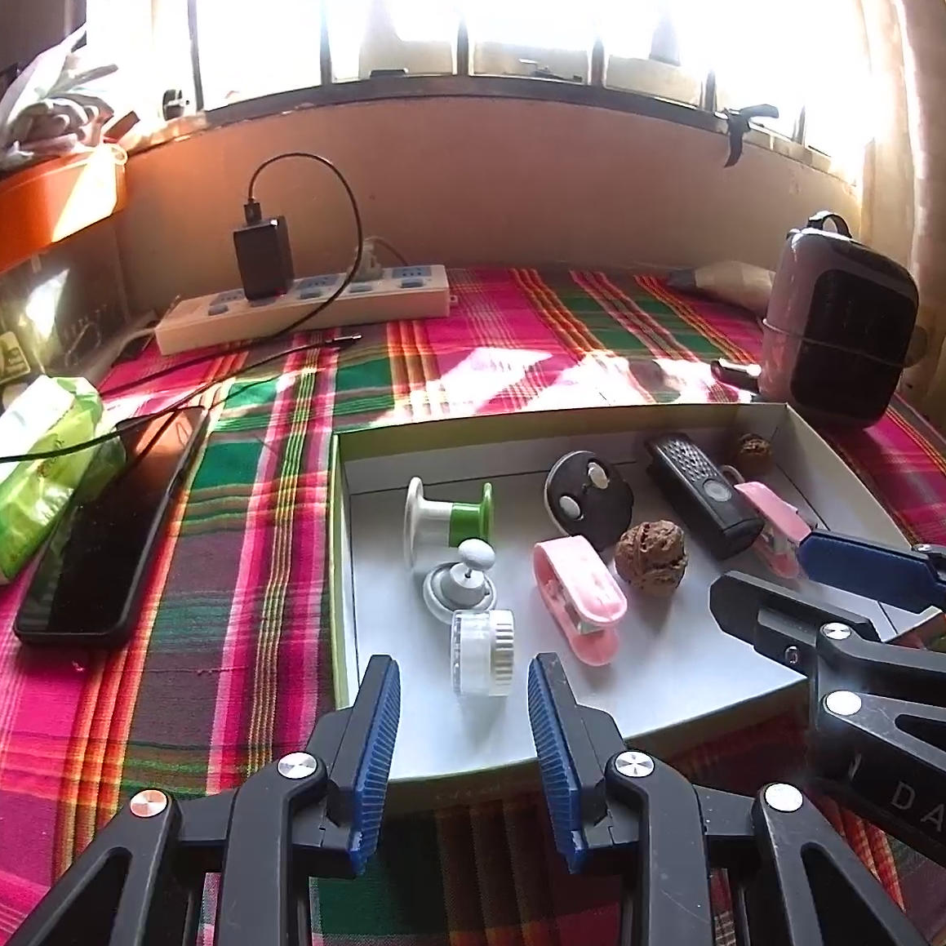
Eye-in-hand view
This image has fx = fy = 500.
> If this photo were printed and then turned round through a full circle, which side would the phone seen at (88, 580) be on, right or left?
Left
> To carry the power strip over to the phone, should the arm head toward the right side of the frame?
No
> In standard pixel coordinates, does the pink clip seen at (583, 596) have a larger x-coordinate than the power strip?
Yes
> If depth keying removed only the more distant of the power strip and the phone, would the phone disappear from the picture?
No
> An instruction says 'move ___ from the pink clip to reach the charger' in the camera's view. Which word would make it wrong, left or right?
Right
